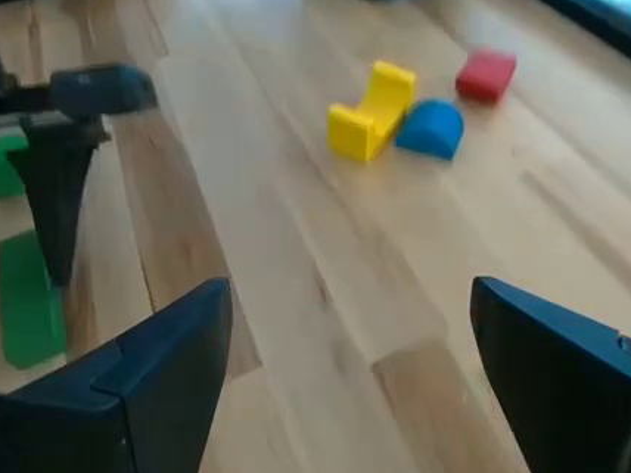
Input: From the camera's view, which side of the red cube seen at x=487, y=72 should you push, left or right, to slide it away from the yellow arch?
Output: left
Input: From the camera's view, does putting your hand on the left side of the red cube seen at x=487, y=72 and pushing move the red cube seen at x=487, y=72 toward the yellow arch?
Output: no
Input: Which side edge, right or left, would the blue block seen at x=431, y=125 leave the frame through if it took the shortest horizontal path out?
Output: right
